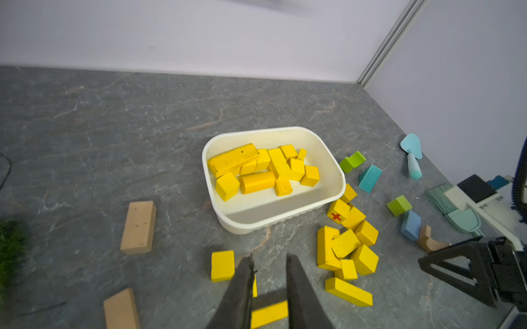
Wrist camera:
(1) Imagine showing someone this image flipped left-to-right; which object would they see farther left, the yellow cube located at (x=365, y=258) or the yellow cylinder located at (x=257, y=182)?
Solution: the yellow cube
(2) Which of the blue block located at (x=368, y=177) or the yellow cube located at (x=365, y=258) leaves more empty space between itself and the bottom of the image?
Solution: the blue block
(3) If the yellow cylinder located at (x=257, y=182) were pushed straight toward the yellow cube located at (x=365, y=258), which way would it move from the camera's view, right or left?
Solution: right
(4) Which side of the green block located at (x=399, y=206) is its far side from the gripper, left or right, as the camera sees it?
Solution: right
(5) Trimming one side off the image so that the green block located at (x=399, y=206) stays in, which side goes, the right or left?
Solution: left
